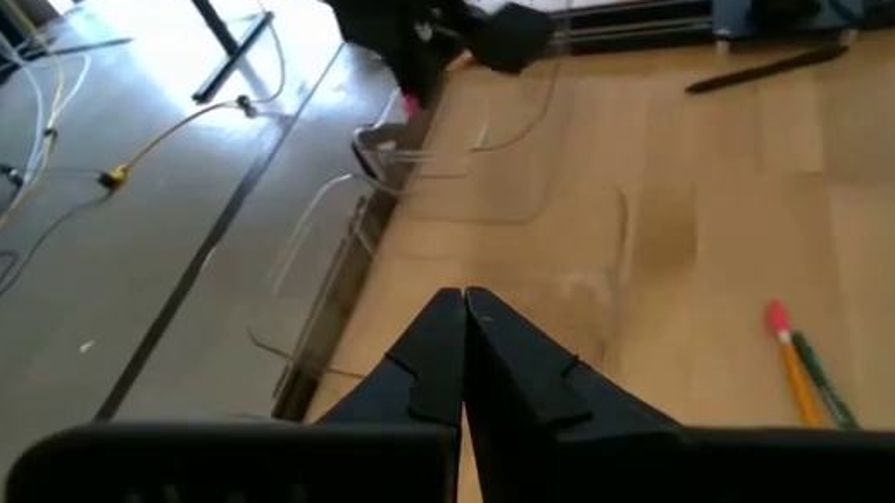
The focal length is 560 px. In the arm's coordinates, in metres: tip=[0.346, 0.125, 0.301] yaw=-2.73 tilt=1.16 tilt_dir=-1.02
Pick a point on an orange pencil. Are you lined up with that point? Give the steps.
Orange pencil: pixel (775, 310)
Spot straight below the gripper: below the image
Offset right in the image ≈ 0.161 m
Offset up in the image ≈ 0.171 m
Image right, in the arm's axes = (cos(yaw), sin(yaw)) = (cos(-2.73), sin(-2.73)) = (-0.916, -0.400)
Image up, in the arm's axes = (-sin(yaw), cos(yaw)) = (0.400, -0.916)
Move = offset right * image right + offset up * image up = 0.161 * (-0.916, -0.400) + 0.171 * (0.400, -0.916) = (-0.079, -0.221) m
New position = tip + move = (0.346, 0.125) + (-0.079, -0.221) = (0.267, -0.096) m
Distance to move = sqrt((-0.079)^2 + (-0.221)^2) = 0.235 m
Lined up (within 0.02 m)? 0.235 >= 0.02, so no
